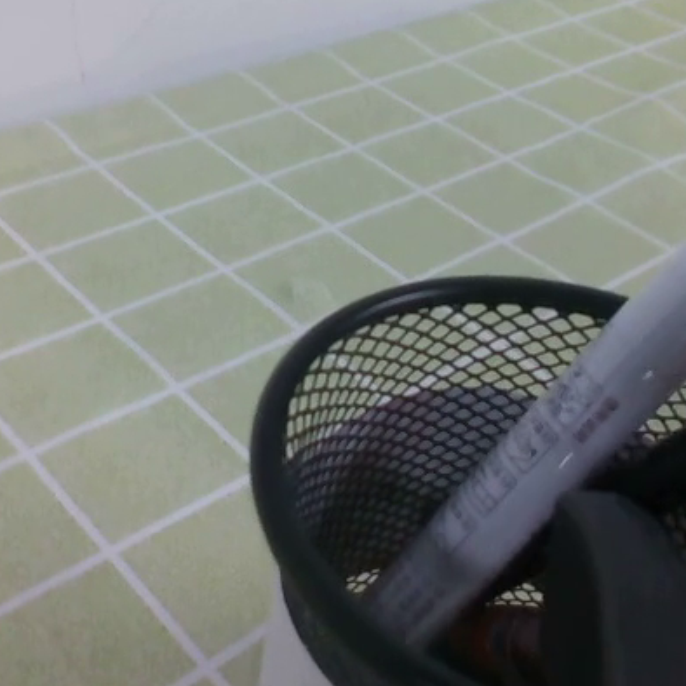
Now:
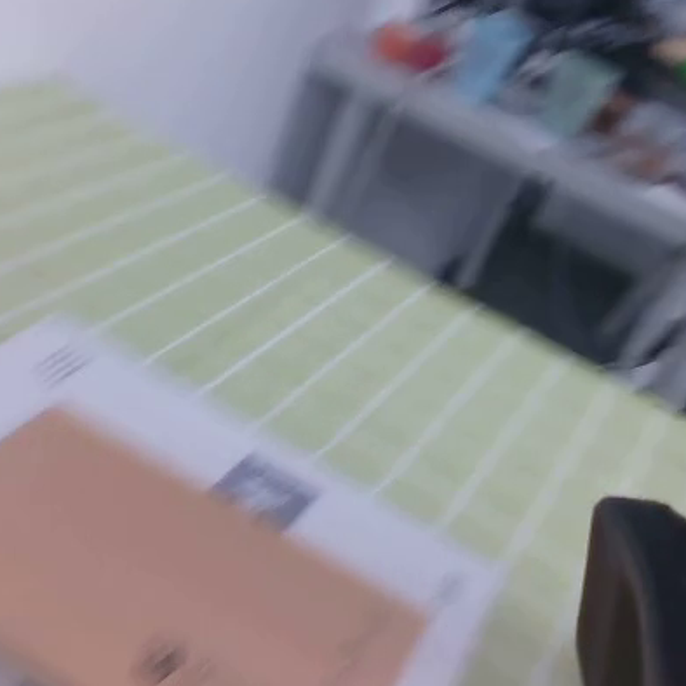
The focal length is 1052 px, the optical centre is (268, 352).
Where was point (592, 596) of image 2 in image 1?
on the gripper
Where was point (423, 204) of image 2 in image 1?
out of view
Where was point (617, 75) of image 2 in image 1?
out of view
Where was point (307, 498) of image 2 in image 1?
out of view
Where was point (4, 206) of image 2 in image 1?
out of view
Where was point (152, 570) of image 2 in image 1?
out of view
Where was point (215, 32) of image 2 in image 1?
out of view
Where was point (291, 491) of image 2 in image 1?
out of view
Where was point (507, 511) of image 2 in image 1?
out of view
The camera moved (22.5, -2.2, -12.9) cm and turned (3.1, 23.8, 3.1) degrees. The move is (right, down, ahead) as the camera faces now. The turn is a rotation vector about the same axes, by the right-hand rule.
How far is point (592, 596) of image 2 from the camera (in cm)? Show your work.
Same point in image 1: it moves with the camera, so can't triangulate
Depth by eye ≈ 11.4 cm
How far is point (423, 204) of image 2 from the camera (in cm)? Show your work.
Same point in image 1: out of view, so can't triangulate
Depth by eye ≈ 206.5 cm
